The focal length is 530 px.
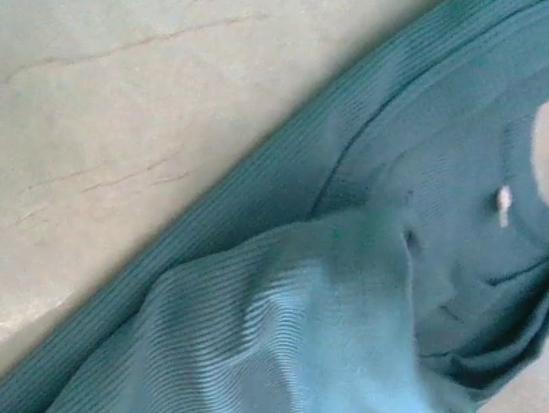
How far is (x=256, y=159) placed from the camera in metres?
0.157

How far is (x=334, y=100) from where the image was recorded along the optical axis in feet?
0.540

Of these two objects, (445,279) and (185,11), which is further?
(445,279)

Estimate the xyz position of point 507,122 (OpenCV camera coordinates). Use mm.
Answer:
(93, -33, 221)

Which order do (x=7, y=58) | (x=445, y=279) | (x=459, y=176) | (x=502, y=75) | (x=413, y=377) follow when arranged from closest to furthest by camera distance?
1. (x=7, y=58)
2. (x=413, y=377)
3. (x=502, y=75)
4. (x=459, y=176)
5. (x=445, y=279)

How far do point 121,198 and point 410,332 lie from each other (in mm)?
95

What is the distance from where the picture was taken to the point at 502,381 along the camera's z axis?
0.274 metres

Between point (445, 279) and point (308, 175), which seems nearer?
point (308, 175)

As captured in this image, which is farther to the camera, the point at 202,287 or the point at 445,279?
the point at 445,279

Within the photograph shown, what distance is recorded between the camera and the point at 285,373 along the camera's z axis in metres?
0.156

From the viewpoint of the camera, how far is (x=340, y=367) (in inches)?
6.26

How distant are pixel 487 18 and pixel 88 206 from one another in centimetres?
13.6

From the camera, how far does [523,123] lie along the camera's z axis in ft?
0.749

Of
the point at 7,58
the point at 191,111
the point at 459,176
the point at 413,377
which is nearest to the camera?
the point at 7,58

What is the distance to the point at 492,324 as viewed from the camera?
0.272 meters

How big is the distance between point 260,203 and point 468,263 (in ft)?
0.416

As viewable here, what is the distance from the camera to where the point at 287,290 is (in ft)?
0.484

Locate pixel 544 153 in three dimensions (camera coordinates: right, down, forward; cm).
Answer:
(12.0, -2.3, 24.6)

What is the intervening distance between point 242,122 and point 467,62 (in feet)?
0.263

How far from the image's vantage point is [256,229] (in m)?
0.165

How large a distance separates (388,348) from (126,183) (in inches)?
3.58

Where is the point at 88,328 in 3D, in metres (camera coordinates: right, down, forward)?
(-0.052, 0.034, 0.144)
